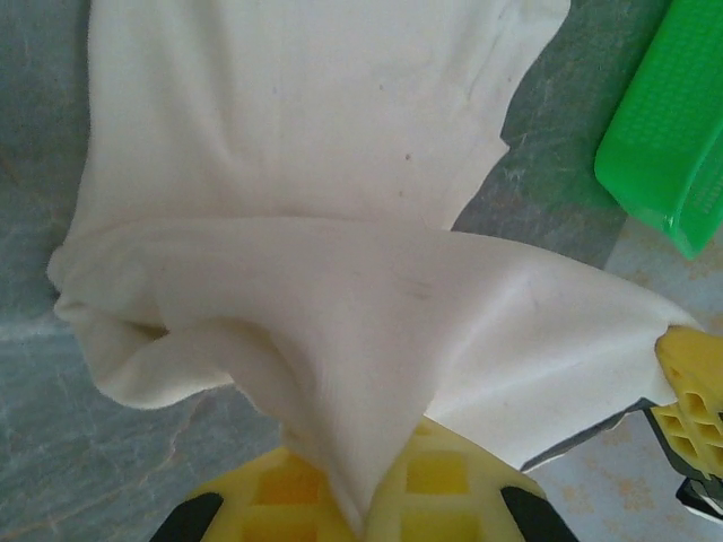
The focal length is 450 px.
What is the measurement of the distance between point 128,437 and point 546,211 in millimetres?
401

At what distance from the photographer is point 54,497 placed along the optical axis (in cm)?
21.2

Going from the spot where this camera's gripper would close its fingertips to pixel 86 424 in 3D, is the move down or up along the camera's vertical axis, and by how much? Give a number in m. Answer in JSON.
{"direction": "down", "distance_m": 0.037}

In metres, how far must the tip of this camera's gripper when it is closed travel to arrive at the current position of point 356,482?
0.03

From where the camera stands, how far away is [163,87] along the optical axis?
16.9 centimetres

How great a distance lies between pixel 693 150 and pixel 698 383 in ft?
0.92

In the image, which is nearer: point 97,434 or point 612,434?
point 97,434

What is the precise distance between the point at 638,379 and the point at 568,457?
2.024ft

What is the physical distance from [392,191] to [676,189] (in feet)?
0.91

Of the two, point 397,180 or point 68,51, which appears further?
point 397,180

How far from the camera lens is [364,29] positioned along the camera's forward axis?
0.22m

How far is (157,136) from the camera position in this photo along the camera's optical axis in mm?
174

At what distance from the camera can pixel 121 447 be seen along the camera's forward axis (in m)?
0.23

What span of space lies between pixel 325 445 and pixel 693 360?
0.606ft

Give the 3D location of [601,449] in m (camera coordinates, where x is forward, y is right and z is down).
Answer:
(0.681, 0.380, 0.275)

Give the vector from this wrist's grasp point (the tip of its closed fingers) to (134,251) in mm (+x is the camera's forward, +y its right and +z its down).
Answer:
(65, -80, -42)

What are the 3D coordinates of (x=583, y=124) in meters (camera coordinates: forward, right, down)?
(0.417, 0.215, -0.139)

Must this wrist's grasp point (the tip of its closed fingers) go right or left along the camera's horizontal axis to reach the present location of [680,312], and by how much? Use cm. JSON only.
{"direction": "right", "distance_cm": 14.6}

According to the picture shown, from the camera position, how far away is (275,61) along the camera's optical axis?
0.637 feet

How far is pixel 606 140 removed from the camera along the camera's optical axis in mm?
444

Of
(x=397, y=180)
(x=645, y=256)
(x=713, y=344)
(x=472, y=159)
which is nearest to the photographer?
(x=713, y=344)

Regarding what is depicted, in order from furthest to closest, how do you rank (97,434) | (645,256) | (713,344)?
1. (645,256)
2. (97,434)
3. (713,344)

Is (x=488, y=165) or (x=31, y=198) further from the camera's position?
(x=488, y=165)

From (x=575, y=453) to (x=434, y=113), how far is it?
25.88 inches

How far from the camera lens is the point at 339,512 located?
0.202 feet

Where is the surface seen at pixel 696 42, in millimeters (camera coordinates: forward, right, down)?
(391, 302, -204)

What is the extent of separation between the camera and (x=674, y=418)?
0.663 feet
